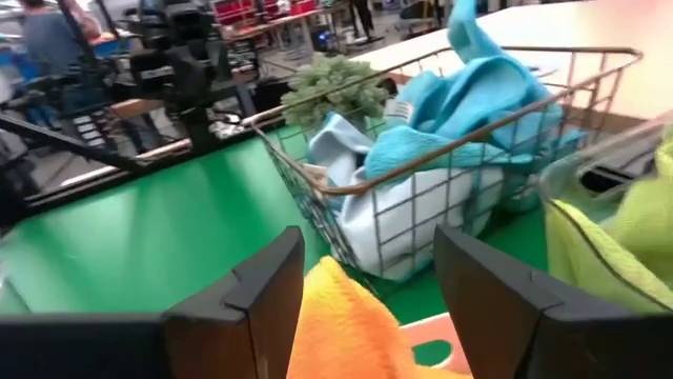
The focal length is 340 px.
Behind pixel (327, 64), at a greater camera distance, sits pixel (188, 183), by 4 inches.
From the viewpoint of this photo, pixel (278, 359) is 3 inches away.
Weighing pixel (215, 196) against pixel (211, 232) for camera distance, the nearer is pixel (211, 232).
The range from the camera to pixel (542, 42) is 30 inches.
The estimated distance from pixel (215, 196) to pixel (542, 42) is 30 inches.
